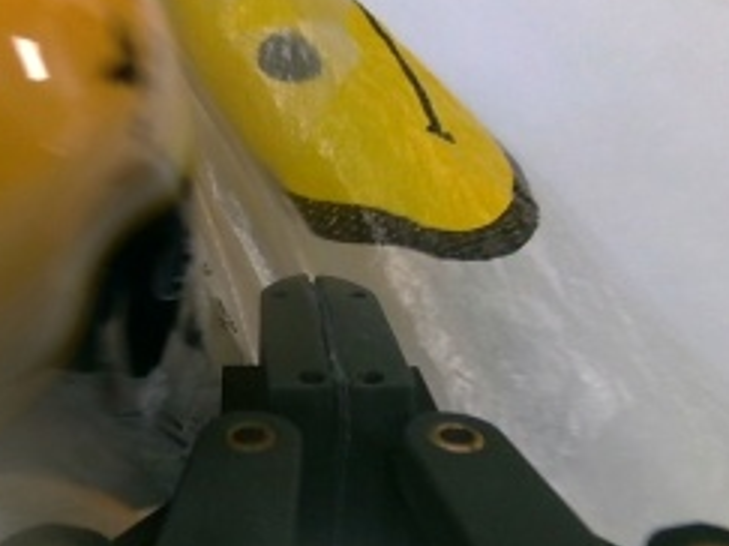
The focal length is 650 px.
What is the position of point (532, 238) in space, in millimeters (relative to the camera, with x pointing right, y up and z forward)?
(44, 9, 186)

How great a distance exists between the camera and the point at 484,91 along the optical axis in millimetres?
209

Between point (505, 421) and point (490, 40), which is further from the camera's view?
point (490, 40)

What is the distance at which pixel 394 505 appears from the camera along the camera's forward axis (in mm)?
79

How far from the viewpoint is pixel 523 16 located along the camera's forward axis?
223 millimetres

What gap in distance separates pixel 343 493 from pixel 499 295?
105 millimetres

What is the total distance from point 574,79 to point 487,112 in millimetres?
29

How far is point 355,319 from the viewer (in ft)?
0.323

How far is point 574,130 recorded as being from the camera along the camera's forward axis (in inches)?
8.00

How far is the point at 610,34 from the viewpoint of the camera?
220mm

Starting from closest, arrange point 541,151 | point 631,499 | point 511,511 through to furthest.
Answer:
point 511,511 < point 631,499 < point 541,151

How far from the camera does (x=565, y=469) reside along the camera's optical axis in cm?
15.5

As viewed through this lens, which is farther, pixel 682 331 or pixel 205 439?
pixel 682 331

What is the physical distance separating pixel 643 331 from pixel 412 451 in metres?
0.123

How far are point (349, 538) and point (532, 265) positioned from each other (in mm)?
116

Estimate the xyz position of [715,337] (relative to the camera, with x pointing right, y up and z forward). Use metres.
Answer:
(0.085, -0.016, 0.176)

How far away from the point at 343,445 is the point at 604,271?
0.403 feet

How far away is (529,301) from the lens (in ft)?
0.583

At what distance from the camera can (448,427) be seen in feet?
0.247

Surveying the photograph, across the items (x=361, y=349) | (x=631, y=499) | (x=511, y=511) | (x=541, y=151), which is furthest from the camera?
(x=541, y=151)

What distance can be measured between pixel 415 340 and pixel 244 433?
98mm

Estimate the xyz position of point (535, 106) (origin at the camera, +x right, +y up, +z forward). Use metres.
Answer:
(0.050, 0.049, 0.206)

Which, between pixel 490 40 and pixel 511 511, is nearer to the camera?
pixel 511 511
